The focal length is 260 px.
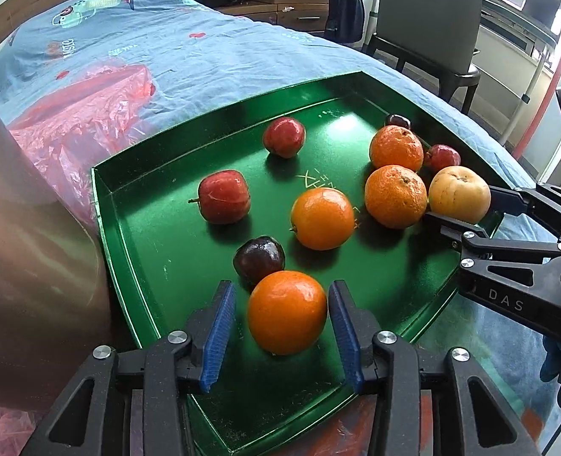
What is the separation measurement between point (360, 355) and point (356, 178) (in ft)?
0.514

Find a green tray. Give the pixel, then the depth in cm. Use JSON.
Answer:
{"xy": [138, 240], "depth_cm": 16.8}

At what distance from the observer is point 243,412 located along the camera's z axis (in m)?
0.112

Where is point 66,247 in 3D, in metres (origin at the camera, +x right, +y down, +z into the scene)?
(-0.101, 0.010, 0.092)

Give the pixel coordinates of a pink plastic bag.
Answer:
[79,121]

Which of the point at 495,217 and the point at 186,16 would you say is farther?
the point at 186,16

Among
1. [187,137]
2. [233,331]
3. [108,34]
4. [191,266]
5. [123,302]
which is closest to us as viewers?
[123,302]

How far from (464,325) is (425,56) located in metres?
0.981

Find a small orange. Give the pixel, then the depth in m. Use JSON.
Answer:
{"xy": [287, 312], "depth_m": 0.098}

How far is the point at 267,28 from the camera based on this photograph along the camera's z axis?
0.485m

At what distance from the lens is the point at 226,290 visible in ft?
0.359

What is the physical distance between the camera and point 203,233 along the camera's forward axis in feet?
0.565

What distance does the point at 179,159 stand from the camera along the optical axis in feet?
0.683

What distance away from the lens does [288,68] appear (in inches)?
12.14

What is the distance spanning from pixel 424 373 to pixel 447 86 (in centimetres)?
100.9

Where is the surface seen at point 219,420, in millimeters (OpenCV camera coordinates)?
(-33, 103, 109)

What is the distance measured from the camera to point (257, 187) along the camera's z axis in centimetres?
19.4

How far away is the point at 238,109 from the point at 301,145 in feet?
0.222

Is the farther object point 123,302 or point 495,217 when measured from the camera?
point 495,217

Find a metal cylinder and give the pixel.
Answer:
(3, 257)

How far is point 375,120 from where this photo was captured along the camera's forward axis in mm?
249
